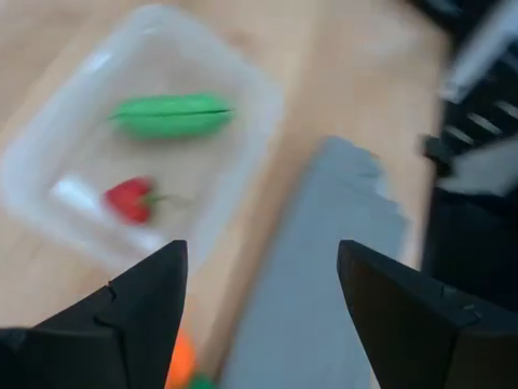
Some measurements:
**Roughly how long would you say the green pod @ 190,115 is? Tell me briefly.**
Best guess, 8.7 cm.

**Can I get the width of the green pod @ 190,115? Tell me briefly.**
Somewhere near 3.2 cm.

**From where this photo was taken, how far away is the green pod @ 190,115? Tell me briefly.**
The depth is 25.9 cm.

